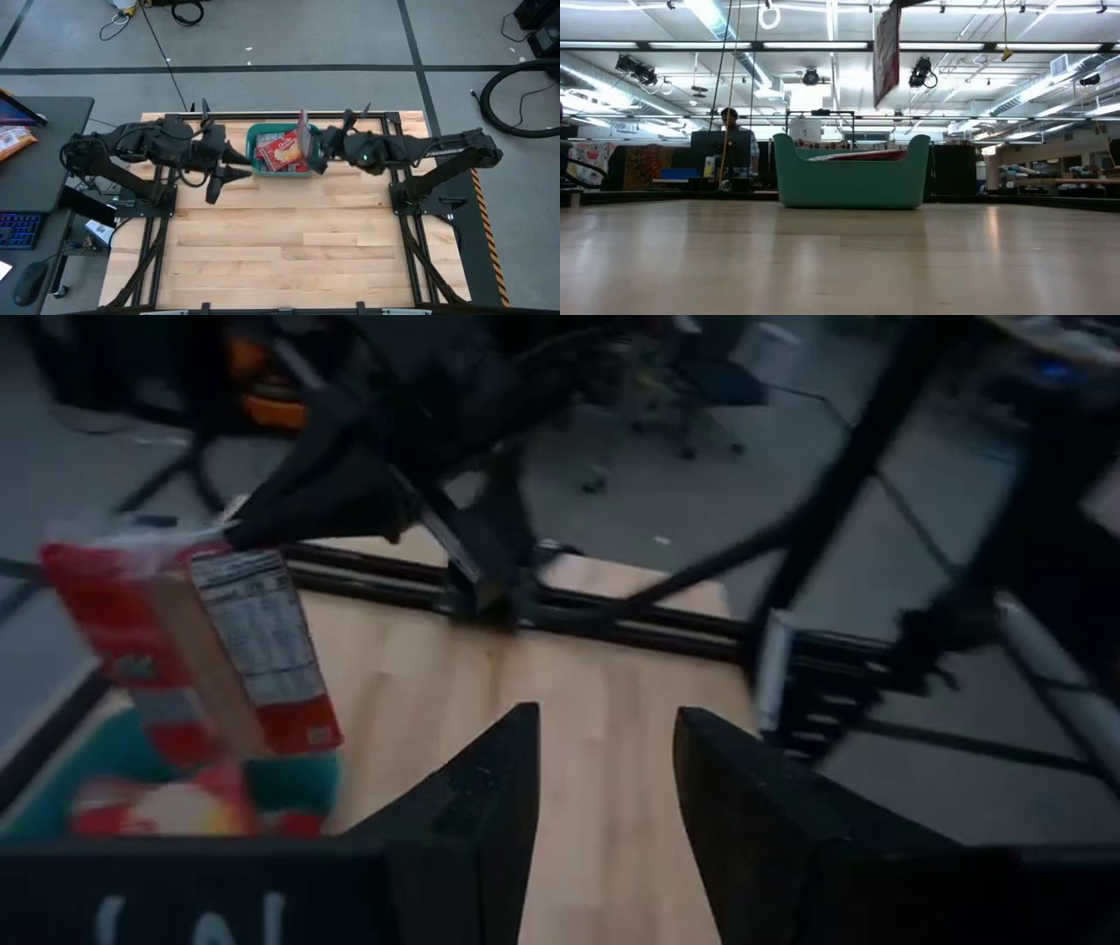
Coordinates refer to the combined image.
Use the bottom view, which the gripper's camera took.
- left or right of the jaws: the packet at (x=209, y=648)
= left
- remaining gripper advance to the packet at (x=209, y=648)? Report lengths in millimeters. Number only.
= 181
